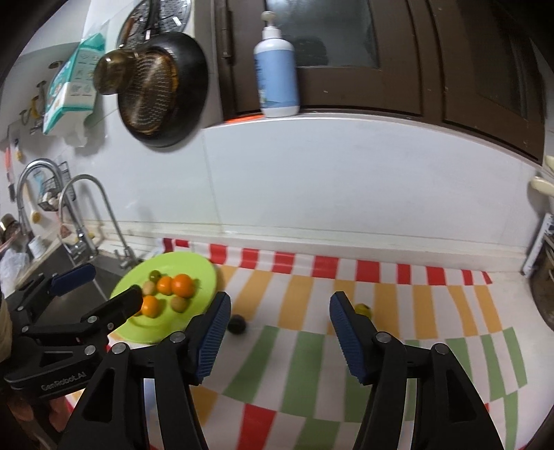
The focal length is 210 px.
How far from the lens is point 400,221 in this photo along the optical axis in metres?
0.32

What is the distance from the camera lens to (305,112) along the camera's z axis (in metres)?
0.31

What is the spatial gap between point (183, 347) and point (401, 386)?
0.261ft

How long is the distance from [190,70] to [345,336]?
1.196 feet

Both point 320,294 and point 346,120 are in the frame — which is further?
point 320,294

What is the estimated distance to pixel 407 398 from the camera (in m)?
0.16

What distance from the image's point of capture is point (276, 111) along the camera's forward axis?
282 millimetres

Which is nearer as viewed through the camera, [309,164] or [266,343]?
[266,343]

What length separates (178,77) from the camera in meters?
0.22

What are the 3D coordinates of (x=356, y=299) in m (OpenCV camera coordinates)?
(0.116, 0.094, 0.302)

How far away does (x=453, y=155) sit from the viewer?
0.23 meters

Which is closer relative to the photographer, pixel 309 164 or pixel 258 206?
pixel 309 164

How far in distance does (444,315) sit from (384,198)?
21.2 cm

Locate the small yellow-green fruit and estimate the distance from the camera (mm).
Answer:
(364, 308), 257 mm

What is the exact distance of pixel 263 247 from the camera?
0.39m

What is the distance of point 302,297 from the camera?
0.32 m

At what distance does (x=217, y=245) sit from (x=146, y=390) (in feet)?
0.98

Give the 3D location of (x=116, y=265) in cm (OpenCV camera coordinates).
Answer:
(-43.9, 7.3, 44.5)
